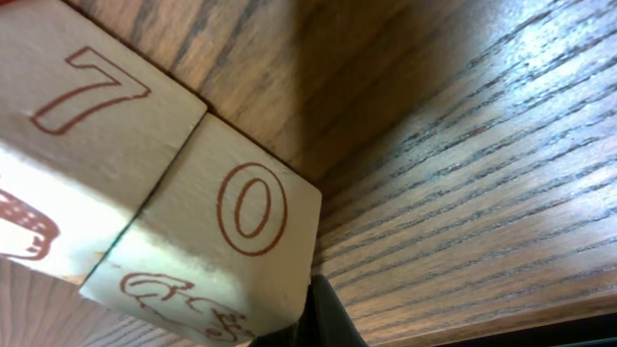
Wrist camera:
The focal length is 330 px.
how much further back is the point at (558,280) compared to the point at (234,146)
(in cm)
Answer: 2.1
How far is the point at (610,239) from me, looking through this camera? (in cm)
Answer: 7.3
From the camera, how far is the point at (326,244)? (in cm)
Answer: 8.9
